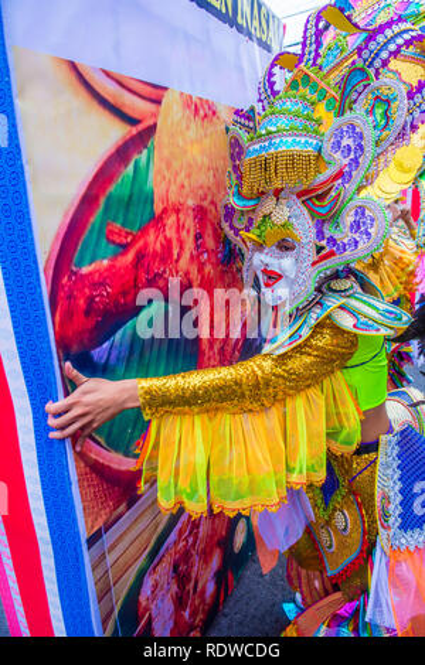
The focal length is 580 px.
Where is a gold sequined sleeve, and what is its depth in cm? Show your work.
Pixel: (251, 377)
Edge pixels: (143, 408), (356, 348)
Apparent span = √((356 − 143)² + (408 − 348)²) = 221 px
Actual span ≈ 42.8 cm
Distance from the camera = focal length × actual span ÷ apparent span = 580 × 42.8 ÷ 221 = 112.3 cm
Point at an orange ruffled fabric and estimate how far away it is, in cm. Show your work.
Pixel: (248, 450)
Edge pixels: (140, 481), (359, 419)
Apparent span = √((359 − 140)² + (481 − 419)²) = 228 px
Actual span ≈ 44.5 cm
Distance from the camera = focal length × actual span ÷ apparent span = 580 × 44.5 ÷ 228 = 113.2 cm
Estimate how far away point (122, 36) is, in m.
1.069
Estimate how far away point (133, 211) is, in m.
1.163
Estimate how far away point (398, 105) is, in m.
1.231
